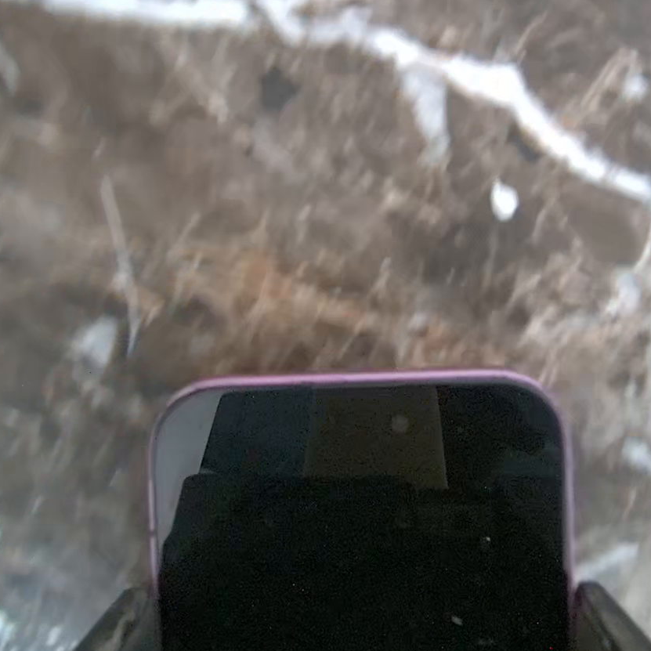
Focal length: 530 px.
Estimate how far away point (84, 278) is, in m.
0.10
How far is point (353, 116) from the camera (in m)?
0.10
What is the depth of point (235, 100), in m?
0.10
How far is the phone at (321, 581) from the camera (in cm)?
9.2
